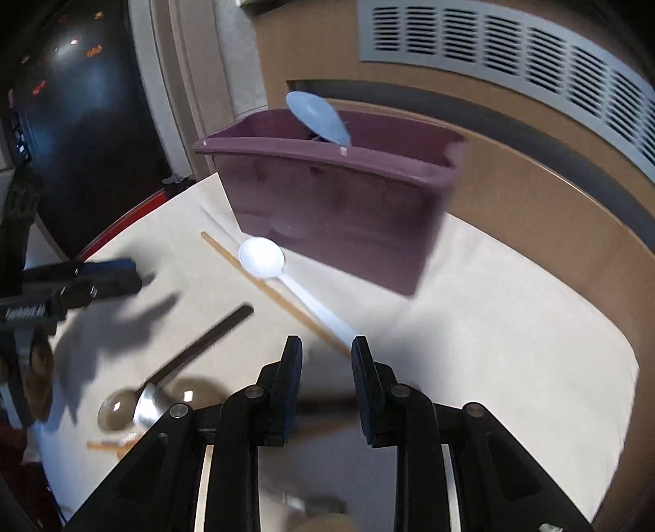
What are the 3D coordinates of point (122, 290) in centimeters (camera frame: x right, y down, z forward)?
(-14.3, 0.9, 13.5)

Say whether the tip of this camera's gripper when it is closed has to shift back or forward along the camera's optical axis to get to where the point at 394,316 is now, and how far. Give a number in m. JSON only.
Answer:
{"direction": "forward", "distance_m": 0.039}

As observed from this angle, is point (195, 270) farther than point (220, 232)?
No

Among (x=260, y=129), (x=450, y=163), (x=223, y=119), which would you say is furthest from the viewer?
(x=223, y=119)

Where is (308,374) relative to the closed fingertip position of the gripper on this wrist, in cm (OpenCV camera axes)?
(-1.2, 2.3, 1.7)

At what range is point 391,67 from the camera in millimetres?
181

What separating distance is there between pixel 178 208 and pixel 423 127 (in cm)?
29.5

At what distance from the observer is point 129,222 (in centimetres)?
135.3

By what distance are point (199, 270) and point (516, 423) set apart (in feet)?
0.910

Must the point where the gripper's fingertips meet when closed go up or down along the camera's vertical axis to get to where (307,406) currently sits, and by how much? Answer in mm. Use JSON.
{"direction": "down", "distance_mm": 38}

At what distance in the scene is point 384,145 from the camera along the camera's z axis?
174 millimetres

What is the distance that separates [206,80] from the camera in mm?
246

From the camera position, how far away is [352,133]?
180 mm

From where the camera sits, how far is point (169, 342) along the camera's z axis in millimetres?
166

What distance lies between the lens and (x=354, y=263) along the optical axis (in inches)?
7.23

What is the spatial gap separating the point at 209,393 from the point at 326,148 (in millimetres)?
161

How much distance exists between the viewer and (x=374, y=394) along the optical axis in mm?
77

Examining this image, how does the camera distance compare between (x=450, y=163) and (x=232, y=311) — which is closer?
(x=450, y=163)

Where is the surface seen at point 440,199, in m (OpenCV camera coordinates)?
(0.057, -0.039, 0.113)

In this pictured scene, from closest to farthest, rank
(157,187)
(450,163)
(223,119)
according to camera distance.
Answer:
(450,163) < (223,119) < (157,187)

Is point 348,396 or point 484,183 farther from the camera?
point 484,183

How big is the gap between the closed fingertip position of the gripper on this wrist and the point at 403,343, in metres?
0.056

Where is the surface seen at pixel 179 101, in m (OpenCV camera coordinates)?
(-0.254, -0.305, 0.302)

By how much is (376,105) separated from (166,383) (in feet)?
1.086

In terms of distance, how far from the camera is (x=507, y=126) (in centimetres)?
14.6

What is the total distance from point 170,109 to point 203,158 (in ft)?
4.484

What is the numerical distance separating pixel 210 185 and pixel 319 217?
8.90 inches
